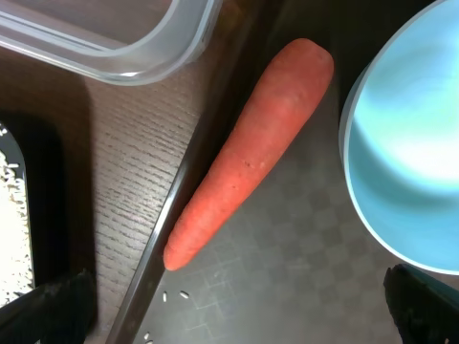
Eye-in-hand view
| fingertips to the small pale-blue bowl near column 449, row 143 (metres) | right by 0.12, up by 0.01 and forward by 0.09 |
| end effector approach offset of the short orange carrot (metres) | 0.06 |
